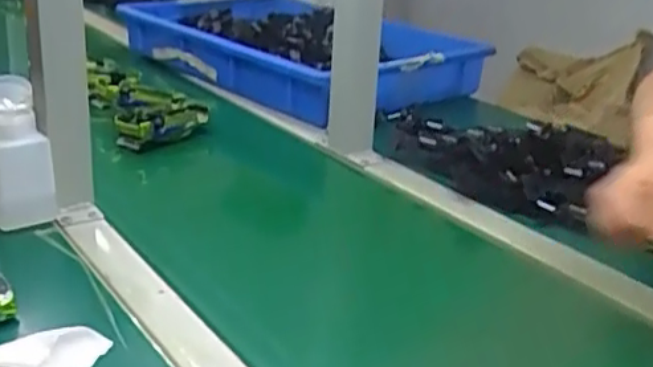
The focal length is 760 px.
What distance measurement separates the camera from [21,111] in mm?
659

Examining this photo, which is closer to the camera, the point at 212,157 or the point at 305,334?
the point at 212,157

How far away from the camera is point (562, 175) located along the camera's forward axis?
0.796 metres

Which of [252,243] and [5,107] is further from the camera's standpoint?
[252,243]

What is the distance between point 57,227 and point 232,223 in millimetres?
392

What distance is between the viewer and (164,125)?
2.917 ft

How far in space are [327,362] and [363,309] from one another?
9.7 cm

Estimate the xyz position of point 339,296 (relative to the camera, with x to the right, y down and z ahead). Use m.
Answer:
(0.019, 0.162, 1.098)

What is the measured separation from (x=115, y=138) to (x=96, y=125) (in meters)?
0.176

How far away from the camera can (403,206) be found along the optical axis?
2.960 ft

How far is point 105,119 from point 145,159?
7.31 inches

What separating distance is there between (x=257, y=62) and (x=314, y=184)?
0.177 meters

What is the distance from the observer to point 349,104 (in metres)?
0.895

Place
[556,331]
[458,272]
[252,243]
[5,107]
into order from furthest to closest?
[252,243], [458,272], [556,331], [5,107]

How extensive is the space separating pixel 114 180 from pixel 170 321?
0.424m

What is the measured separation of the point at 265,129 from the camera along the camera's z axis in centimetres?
95.2

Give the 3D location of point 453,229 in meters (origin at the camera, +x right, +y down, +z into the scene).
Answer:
(0.140, 0.051, 0.842)

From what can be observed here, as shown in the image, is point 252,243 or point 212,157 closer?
point 212,157

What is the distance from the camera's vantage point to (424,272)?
0.980 metres

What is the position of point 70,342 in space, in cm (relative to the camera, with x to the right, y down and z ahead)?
(-17.0, 10.6, 50.4)

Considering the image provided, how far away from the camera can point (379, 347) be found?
110.3 cm

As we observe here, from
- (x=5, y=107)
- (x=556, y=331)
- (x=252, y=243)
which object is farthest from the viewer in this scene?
(x=252, y=243)

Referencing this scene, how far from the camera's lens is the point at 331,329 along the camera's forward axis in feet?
3.658
